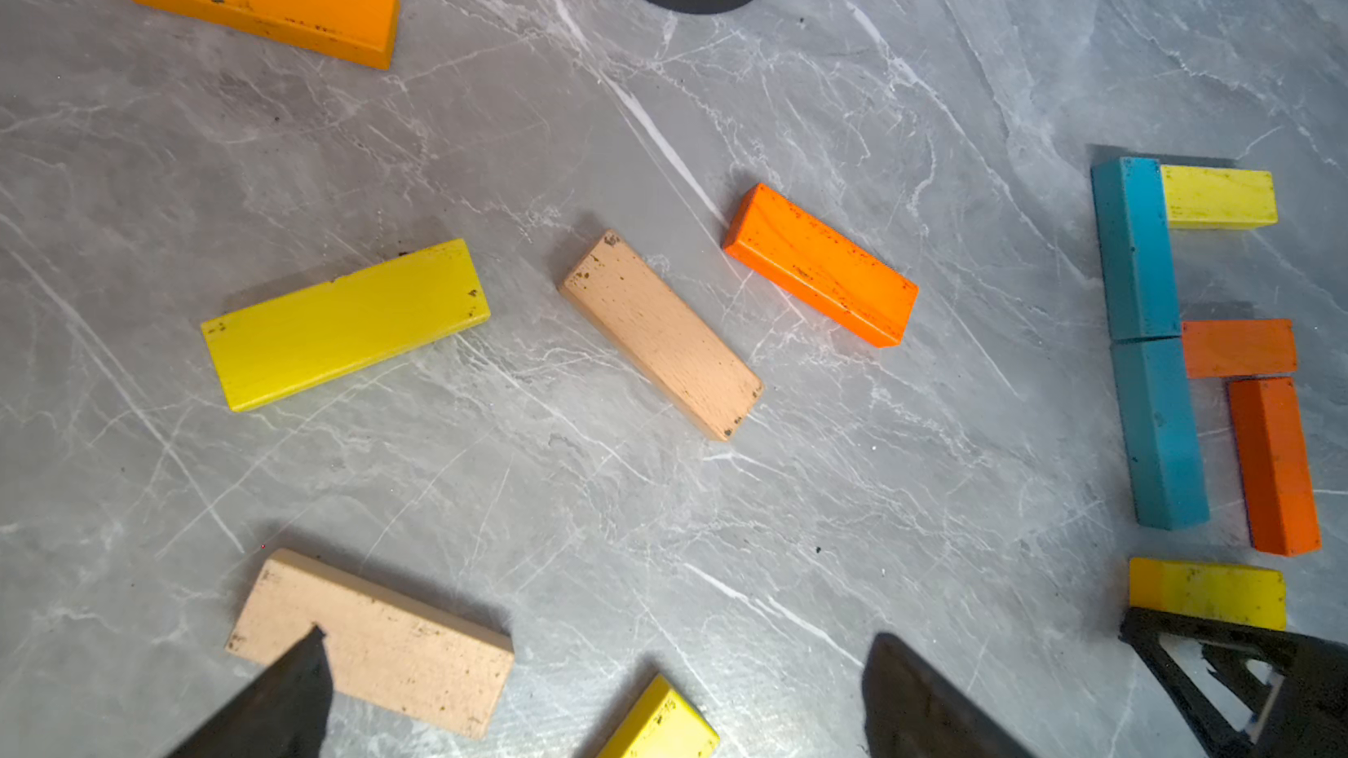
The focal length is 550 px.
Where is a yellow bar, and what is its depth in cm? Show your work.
Pixel: (333, 328)
Edge pixels: (332, 281), (362, 367)
Span in pixels = √((362 - 332)² + (367 - 281)²) = 91 px
True span ≈ 3.0 cm
Depth = focal length · true span / span in pixels = 550 · 3.0 / 91 = 18.1 cm
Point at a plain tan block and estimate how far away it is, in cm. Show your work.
Pixel: (415, 661)
Edge pixels: (248, 596), (500, 695)
Span in pixels = √((500 - 248)² + (695 - 596)²) = 271 px
True span ≈ 8.8 cm
Depth = focal length · true span / span in pixels = 550 · 8.8 / 271 = 17.9 cm
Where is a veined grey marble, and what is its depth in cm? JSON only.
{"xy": [105, 169], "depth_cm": 18.8}
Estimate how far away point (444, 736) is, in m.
0.199
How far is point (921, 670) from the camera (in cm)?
8.4
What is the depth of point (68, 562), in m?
0.176
